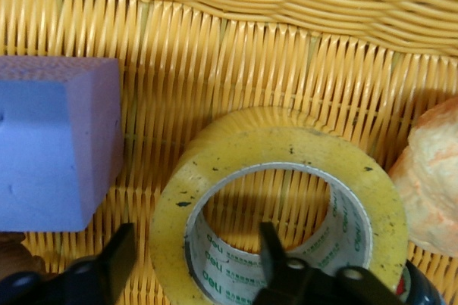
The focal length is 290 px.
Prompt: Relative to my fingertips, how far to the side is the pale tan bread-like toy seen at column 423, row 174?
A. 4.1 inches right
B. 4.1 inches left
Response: A. 4.1 inches right

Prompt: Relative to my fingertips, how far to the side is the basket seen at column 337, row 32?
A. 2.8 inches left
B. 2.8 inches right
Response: B. 2.8 inches right

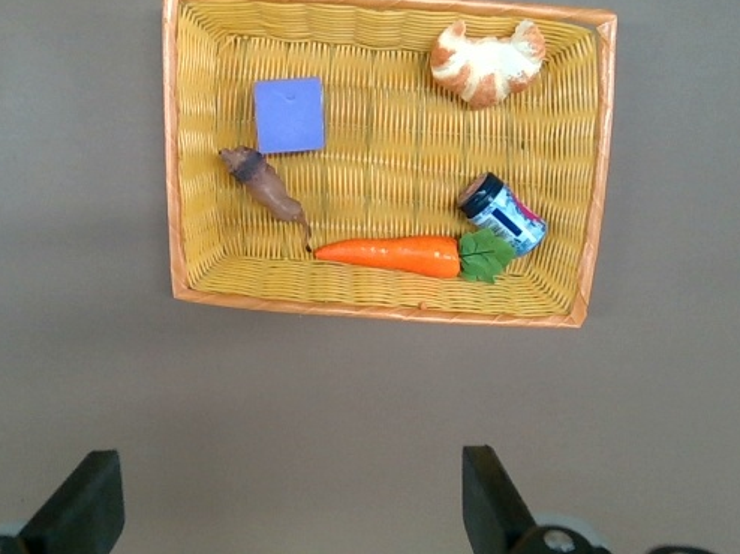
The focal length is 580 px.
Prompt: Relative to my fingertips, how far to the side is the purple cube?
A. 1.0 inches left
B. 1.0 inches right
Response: A. 1.0 inches left

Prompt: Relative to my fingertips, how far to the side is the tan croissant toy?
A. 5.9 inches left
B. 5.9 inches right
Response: B. 5.9 inches right

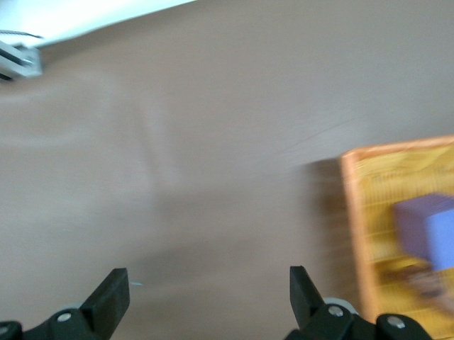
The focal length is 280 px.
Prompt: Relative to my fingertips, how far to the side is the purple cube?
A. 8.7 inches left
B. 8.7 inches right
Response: B. 8.7 inches right

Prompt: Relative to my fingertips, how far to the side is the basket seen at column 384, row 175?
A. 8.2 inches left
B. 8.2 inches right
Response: B. 8.2 inches right

